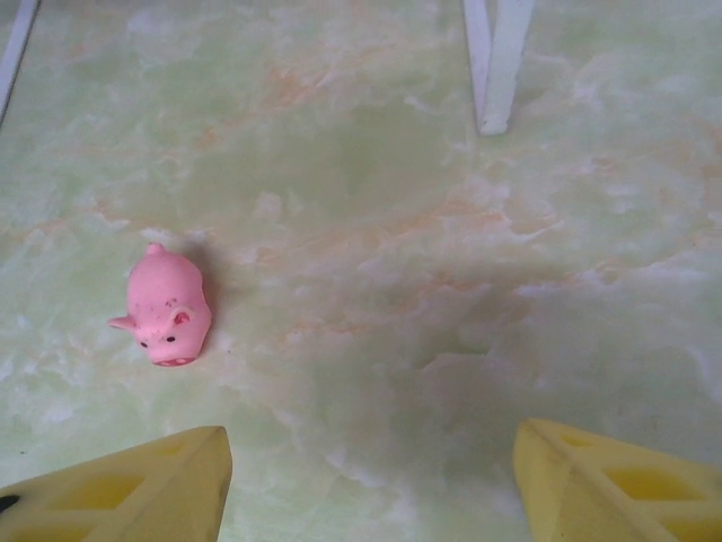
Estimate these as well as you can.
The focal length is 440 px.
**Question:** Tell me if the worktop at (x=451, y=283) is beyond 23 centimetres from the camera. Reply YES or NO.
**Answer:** NO.

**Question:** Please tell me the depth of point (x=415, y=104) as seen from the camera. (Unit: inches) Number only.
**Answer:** 8.6

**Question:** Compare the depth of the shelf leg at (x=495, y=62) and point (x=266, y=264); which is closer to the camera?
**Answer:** shelf leg at (x=495, y=62)

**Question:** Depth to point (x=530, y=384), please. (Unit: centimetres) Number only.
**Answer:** 16.6

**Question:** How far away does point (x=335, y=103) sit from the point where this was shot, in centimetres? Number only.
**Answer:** 22.5

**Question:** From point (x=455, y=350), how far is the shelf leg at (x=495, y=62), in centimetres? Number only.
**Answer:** 11.0

